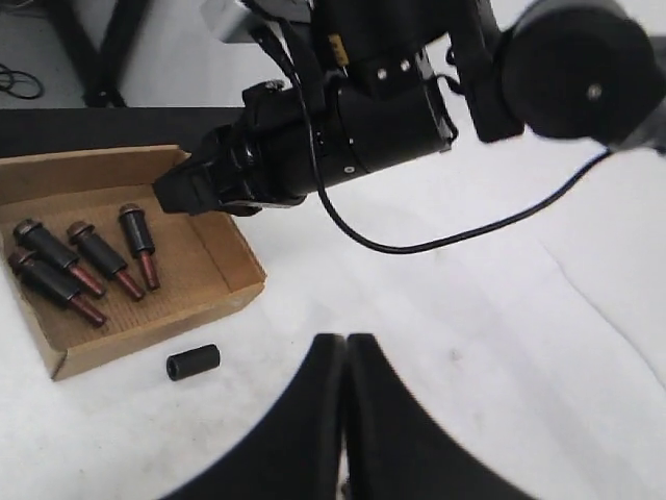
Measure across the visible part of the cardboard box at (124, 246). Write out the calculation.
Physical size ≈ 15.8 cm
Edge pixels: (87, 151), (161, 340)
Size in pixels = √((161 − 87)² + (340 − 151)²) = 203 px
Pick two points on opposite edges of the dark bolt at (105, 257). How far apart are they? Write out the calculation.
Physical size ≈ 7.4 cm
Edge pixels: (72, 224), (144, 296)
Size in pixels = √((144 − 72)² + (296 − 224)²) = 102 px
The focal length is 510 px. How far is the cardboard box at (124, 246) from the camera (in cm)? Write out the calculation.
Distance from the camera = focal length × physical size ÷ size in pixels = 510 × 15.8 ÷ 203 = 39.7 cm
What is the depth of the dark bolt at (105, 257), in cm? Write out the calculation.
Distance from the camera = focal length × physical size ÷ size in pixels = 510 × 7.4 ÷ 102 = 37.0 cm
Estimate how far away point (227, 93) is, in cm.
113.5
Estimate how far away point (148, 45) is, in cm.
130.5
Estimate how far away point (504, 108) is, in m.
0.252
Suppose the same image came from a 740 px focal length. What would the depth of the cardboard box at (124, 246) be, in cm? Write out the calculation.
Distance from the camera = focal length × physical size ÷ size in pixels = 740 × 15.8 ÷ 203 = 57.6 cm
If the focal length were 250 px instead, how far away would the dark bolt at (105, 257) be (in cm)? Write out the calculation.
Distance from the camera = focal length × physical size ÷ size in pixels = 250 × 7.4 ÷ 102 = 18.1 cm
